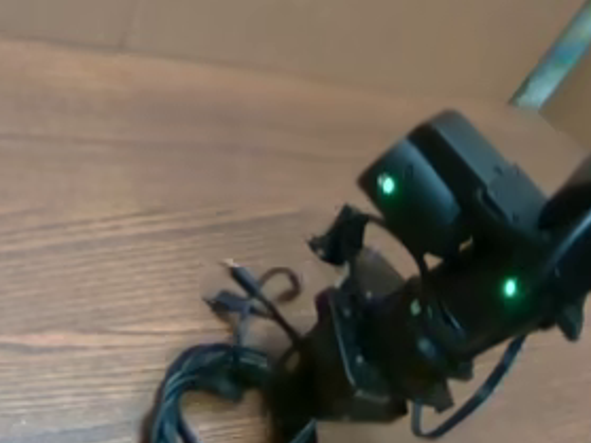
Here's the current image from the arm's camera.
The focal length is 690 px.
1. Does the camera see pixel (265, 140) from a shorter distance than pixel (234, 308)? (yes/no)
No.
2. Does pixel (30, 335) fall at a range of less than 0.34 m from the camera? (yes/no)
No.
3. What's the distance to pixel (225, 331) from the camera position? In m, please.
Somewhere near 0.537 m.
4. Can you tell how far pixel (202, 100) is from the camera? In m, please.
Somewhere near 0.759 m.
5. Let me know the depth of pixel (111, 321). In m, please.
Looks like 0.497 m.
